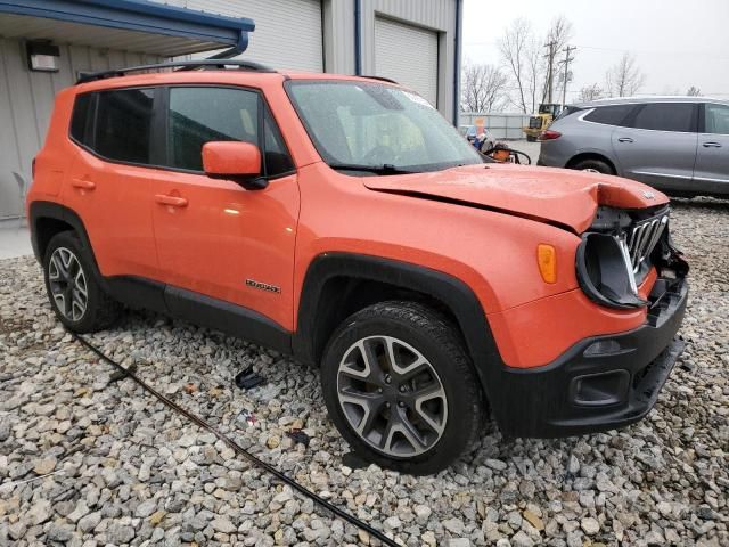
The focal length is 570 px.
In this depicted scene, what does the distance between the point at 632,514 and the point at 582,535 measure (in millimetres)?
263

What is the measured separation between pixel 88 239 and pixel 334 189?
6.86 ft

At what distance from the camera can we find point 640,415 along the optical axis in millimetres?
2186

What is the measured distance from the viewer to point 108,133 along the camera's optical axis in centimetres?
364

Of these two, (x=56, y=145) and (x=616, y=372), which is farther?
(x=56, y=145)

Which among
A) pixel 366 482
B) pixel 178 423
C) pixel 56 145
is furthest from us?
pixel 56 145

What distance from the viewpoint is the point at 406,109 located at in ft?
11.0

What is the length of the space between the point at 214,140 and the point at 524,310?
191 cm

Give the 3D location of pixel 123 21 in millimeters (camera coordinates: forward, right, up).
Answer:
(6887, -2925, 3063)

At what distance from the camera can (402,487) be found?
8.03 ft

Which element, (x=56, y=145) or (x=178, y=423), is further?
(x=56, y=145)

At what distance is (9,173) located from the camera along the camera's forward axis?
782 centimetres

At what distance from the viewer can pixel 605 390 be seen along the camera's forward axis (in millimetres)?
2156

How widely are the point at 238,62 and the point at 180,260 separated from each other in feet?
3.81

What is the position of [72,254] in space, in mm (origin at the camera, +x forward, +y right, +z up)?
(3947, -2033, 131)

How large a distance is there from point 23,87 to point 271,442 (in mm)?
7337

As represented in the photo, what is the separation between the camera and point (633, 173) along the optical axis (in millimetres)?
8773

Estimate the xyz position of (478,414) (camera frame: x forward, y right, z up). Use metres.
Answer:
(2.25, 0.45, -0.56)

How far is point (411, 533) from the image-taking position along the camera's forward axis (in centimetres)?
222

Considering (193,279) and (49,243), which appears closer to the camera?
(193,279)

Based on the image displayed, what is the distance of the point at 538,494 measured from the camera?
2.46 meters

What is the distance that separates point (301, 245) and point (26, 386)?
205cm

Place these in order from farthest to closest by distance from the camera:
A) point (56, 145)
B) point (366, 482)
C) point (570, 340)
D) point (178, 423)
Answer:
point (56, 145)
point (178, 423)
point (366, 482)
point (570, 340)
